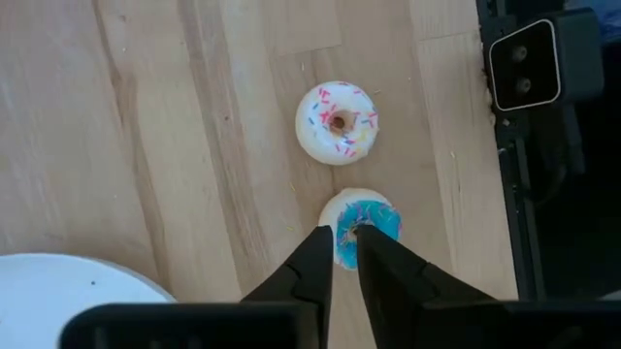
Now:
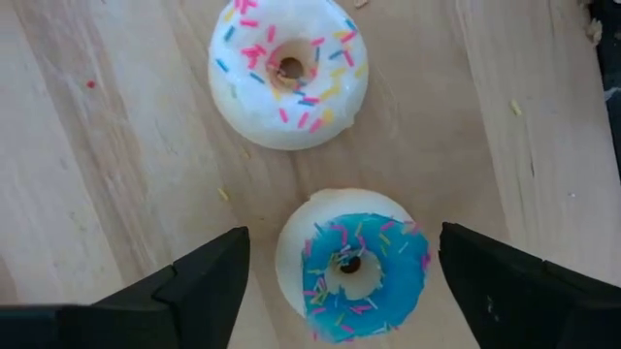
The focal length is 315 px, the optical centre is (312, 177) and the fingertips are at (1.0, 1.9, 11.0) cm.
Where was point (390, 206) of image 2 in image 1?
[382, 199]
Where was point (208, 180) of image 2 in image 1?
[284, 178]
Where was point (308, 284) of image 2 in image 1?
[339, 235]
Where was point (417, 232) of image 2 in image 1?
[396, 211]
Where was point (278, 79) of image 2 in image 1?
[333, 128]
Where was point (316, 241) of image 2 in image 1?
[345, 213]
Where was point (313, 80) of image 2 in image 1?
[352, 131]
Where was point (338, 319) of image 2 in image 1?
[353, 254]
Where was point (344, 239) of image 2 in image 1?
[359, 213]
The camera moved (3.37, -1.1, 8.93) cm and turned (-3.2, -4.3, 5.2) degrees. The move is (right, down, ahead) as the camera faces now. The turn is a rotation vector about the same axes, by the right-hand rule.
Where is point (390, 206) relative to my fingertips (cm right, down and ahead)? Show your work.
In image 1: (382, 199)
Lens distortion: small
Without the rotation = (382, 199) rotated by (3.2, 4.3, -5.2) degrees = (408, 174)
Parallax in y = 174 - 206 = -32 px
Pixels from centre = 174 - 177 = -3 px
Depth = (focal length * move down - pixels from centre * move ahead) / parallax = (315 * (-1.1) - (-3) * 8.93) / (-32) = (-346.5 - (-26.79)) / (-32) = -319.71 / (-32) = 10.0 cm
Right of the camera = (x - centre x) * depth / focal length = (390 - 312) * 10.0 / 315 = 2.5 cm
Down from the camera = (y - centre y) * depth / focal length = (206 - 177) * 10.0 / 315 = 0.9 cm
Offset = (right, down, depth) - fingertips = (2.5, 0.9, 10.0) - (1.0, 1.9, 11.0) = (1.5, -1.0, -1.0) cm
Would the fingertips close on that exact spot? maybe
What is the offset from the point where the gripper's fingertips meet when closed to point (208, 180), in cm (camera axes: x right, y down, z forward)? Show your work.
In image 1: (284, 178)
Lens distortion: small
Without the rotation = (284, 178) rotated by (3.2, 4.3, -5.2) degrees = (307, 162)
Parallax in x = 307 - 208 = 99 px
Pixels from centre = 307 - 312 = -5 px
Depth = (focal length * move right - pixels from centre * move ahead) / parallax = (315 * 3.37 - (-5) * 8.93) / 99 = (1061.55 - (-44.65)) / 99 = 1106.2 / 99 = 11.2 cm
Right of the camera = (x - centre x) * depth / focal length = (208 - 312) * 11.2 / 315 = -3.7 cm
Down from the camera = (y - centre y) * depth / focal length = (180 - 177) * 11.2 / 315 = 0.1 cm
Offset = (right, down, depth) - fingertips = (-3.7, 0.1, 11.2) - (1.0, 1.9, 11.0) = (-4.7, -1.8, 0.2) cm
Would the fingertips close on that exact spot? maybe
